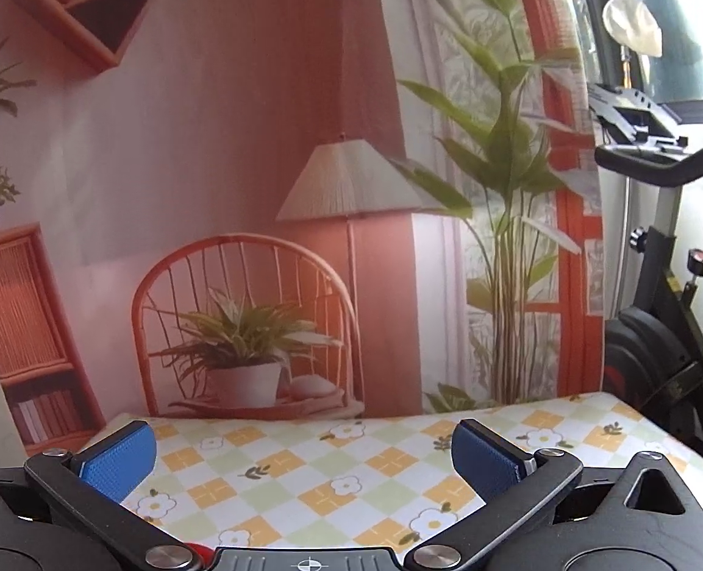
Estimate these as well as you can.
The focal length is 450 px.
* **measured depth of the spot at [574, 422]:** 63.8 centimetres.
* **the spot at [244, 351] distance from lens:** 82.6 centimetres.
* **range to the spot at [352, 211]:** 76.5 centimetres.
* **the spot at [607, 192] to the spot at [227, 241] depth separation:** 37.2 centimetres.
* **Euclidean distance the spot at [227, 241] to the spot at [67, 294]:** 33.3 centimetres.
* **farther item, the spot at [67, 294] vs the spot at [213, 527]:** The spot at [67, 294].
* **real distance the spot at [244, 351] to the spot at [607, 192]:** 104.9 centimetres.
